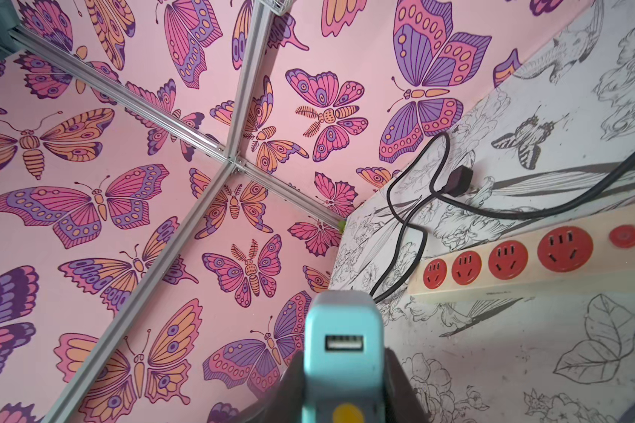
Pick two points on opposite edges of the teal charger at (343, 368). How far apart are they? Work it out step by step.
Physical size ≈ 2.5 cm
Endpoints: (304, 368), (383, 368)
Apparent size = 383 - 304 = 79 px
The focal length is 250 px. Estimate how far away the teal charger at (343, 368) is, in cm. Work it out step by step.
Depth = focal length * physical size / apparent size = 250 * 2.5 / 79 = 7.9 cm
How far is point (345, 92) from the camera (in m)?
0.549
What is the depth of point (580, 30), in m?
0.329
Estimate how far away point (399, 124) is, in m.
0.571
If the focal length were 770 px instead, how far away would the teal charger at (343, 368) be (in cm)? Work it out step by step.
Depth = focal length * physical size / apparent size = 770 * 2.5 / 79 = 24.4 cm
